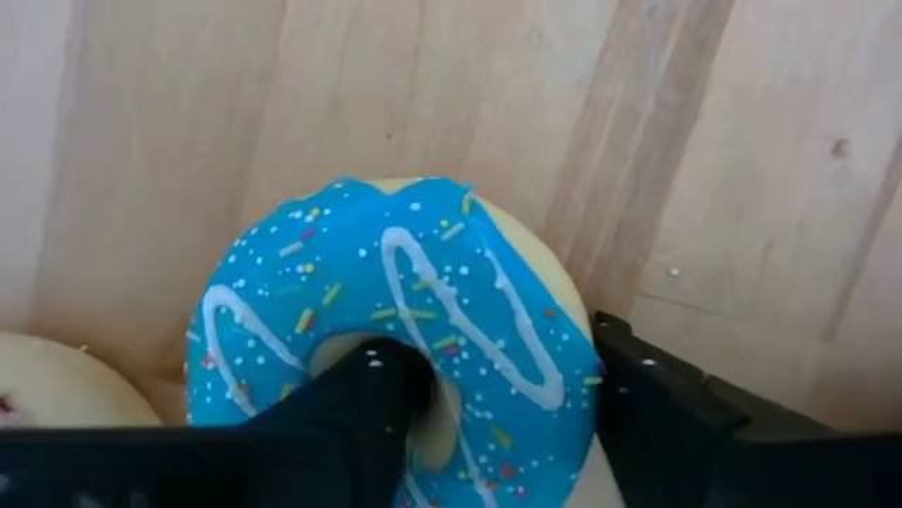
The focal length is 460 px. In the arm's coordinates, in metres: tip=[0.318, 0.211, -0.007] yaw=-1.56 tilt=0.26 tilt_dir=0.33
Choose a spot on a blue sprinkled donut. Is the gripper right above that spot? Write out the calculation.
Blue sprinkled donut: at (409, 325)
Spot straight below the gripper: (496, 332)
Offset right in the picture: about -0.016 m
Offset up in the picture: about 0.009 m
Picture right, in the arm's axes = (cos(yaw), sin(yaw)) = (cos(-1.56), sin(-1.56)) = (0.011, -1.000)
Picture up, in the arm's axes = (-sin(yaw), cos(yaw)) = (1.000, 0.011)
Move = offset right * picture right + offset up * picture up = -0.016 * (0.011, -1.000) + 0.009 * (1.000, 0.011) = (0.009, 0.016) m
Target = tip + move = (0.318, 0.211) + (0.009, 0.016) = (0.327, 0.227) m
Distance to move = sqrt(0.009^2 + 0.016^2) = 0.018 m
Lined up (within 0.02 m)? 0.018 < 0.02, so yes
